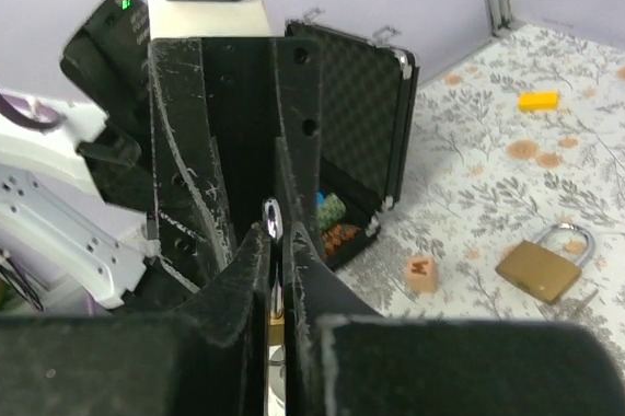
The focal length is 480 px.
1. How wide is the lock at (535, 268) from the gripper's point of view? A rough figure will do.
6 centimeters
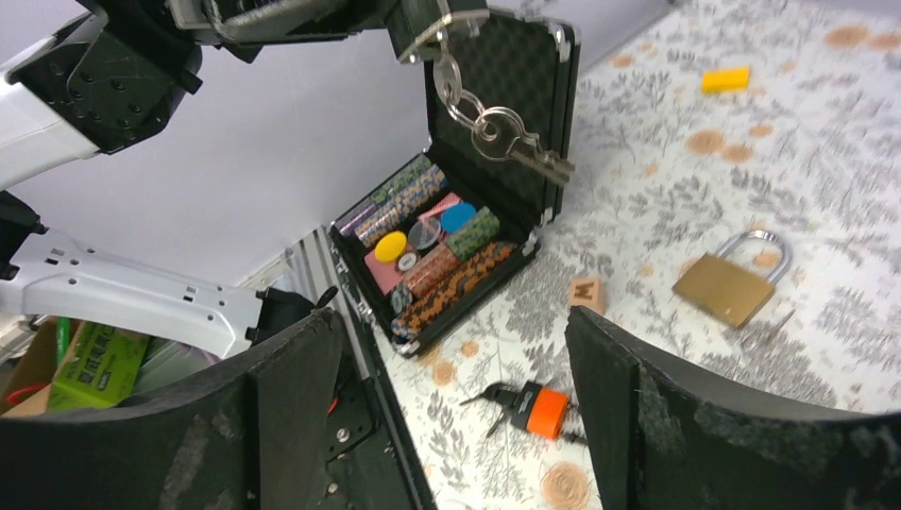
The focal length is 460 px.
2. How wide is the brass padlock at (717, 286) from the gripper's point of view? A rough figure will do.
6 centimeters
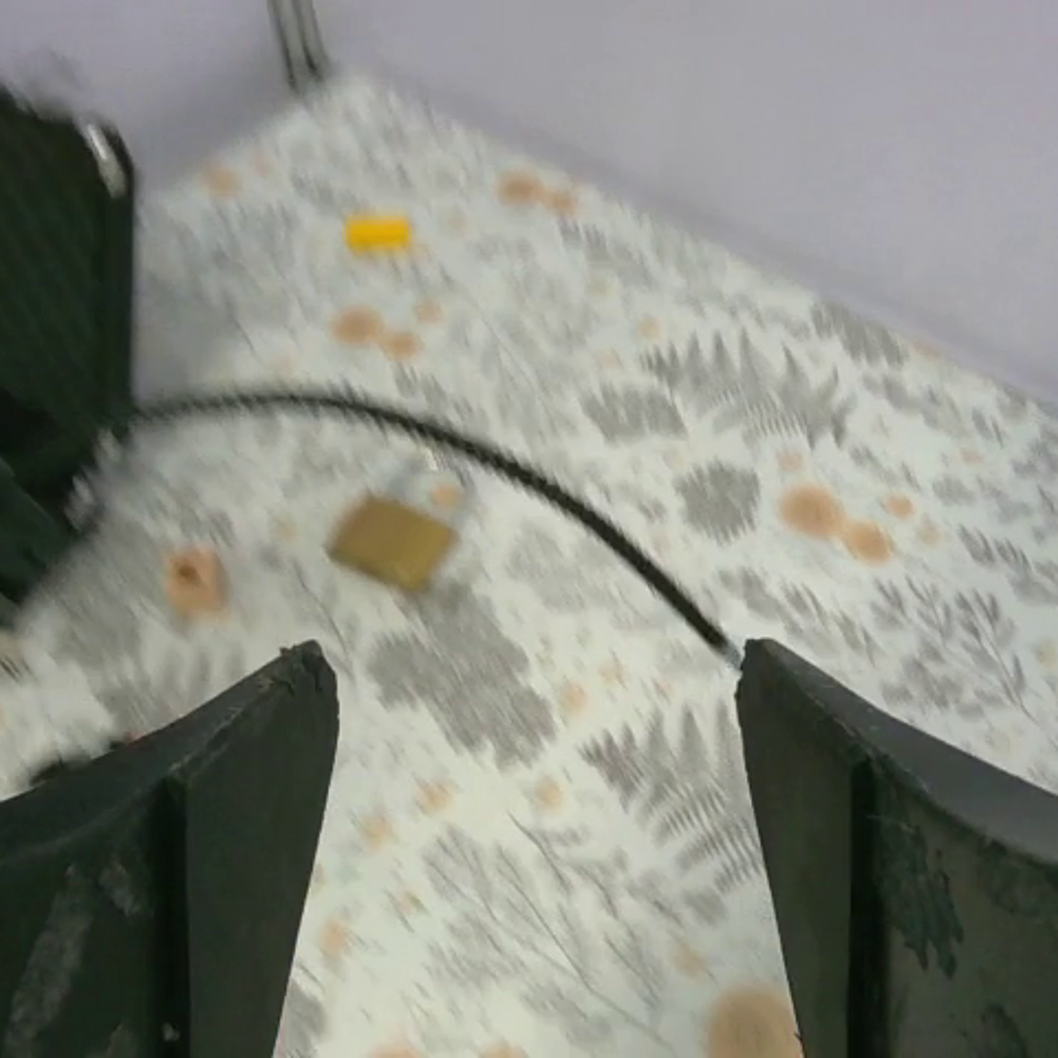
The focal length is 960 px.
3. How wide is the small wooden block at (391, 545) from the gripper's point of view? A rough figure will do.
5 centimeters
